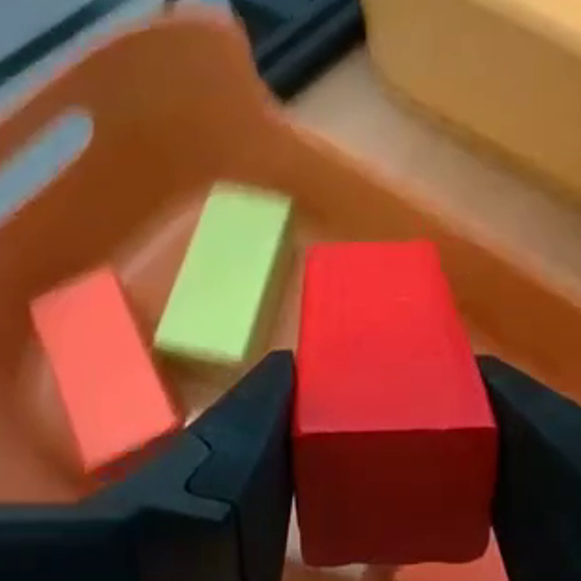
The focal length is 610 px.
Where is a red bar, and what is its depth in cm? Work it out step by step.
Pixel: (390, 392)
Endpoints: (295, 403), (490, 403)
Size in pixels = 490 - 295 = 195 px
Physical size ≈ 2.8 cm
Depth = focal length * physical size / size in pixels = 610 * 2.8 / 195 = 8.8 cm
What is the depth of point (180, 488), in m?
0.062
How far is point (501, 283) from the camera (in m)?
0.186
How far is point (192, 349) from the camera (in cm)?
18.7
